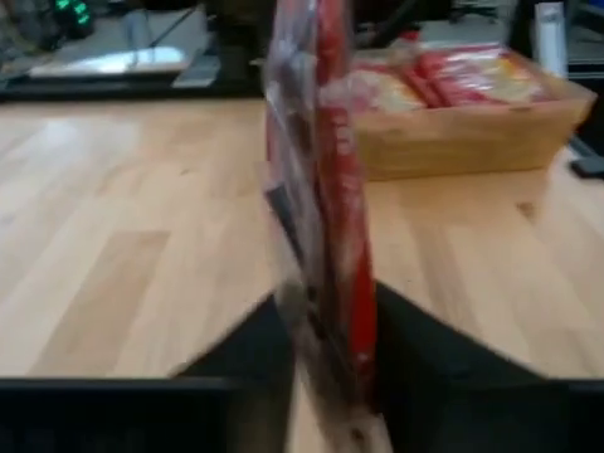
Operator: Camera distance of point x=83, y=43?
Robot: It's 411.9 centimetres away.
Operator: Would you say point x=428, y=130 sits under 71 centimetres away from the camera?
Robot: Yes.
Operator: Measure point x=356, y=324 to point x=34, y=140, straight line.
Robot: Best guess: 52.4 centimetres.
Operator: Which is farther from the spot the photo was taken from, point x=23, y=282 or point x=34, y=140?
Robot: Point x=34, y=140, it's more distant.
Operator: Kindly provide the distance between point x=199, y=384 and point x=23, y=282.
Robot: roughly 31.3 centimetres
Operator: What is the depth value of point x=516, y=235?
Robot: Depth: 31.3 centimetres.
